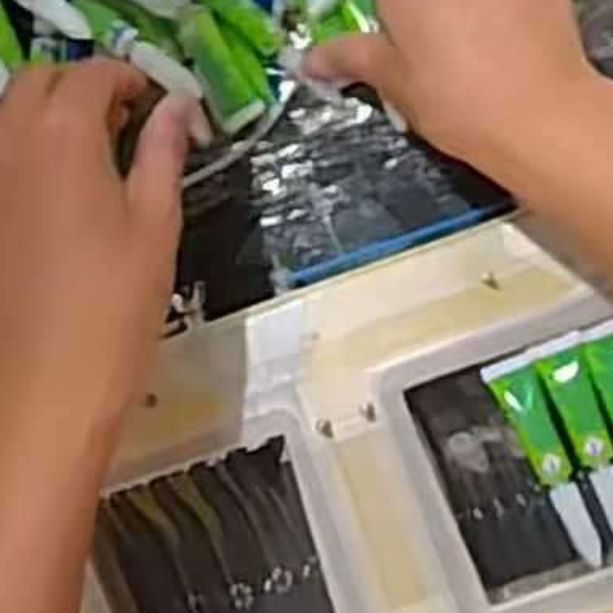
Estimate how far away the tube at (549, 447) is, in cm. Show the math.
Opposite edges: (502, 360), (593, 567)
Actual span ≈ 8.5 cm
Span in pixels = sqrt((593 - 502)^2 + (567 - 360)^2) = 226 px
Focal length ≈ 1230 px
Distance from the camera = focal length * actual span / span in pixels = 1230 * 8.5 / 226 = 46.3 cm
